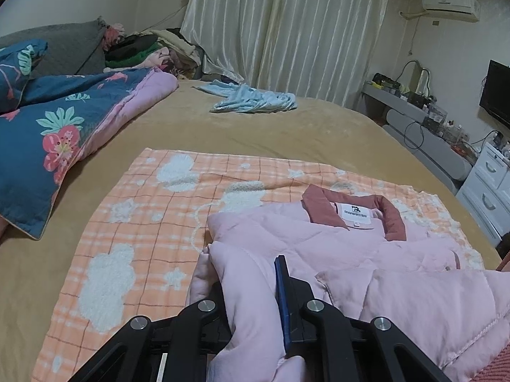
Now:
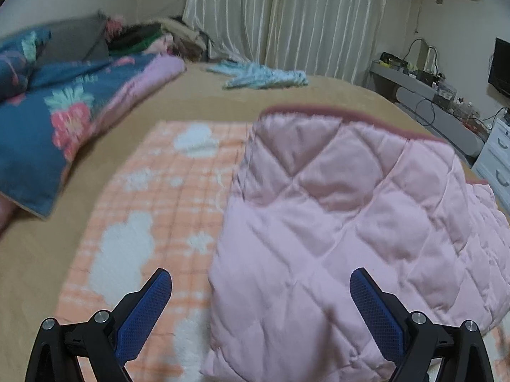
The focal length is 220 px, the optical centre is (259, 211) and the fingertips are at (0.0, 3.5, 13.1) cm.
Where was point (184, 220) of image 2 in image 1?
[162, 255]
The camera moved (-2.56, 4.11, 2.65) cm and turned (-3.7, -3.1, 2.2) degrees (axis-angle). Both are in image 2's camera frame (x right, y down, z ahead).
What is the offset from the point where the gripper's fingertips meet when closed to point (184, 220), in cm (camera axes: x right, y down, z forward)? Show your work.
In image 1: (162, 255)
Lens distortion: too large to triangulate
Estimated depth ~ 29.4 cm
Right of the camera ~ -10.4 cm
Down from the camera ~ 1.2 cm
From the fingertips = (right, down, depth) - fingertips = (-10.4, 1.2, 29.4) - (0.0, 3.5, 13.1) = (-10.4, -2.3, 16.3) cm
Between the fingers? no
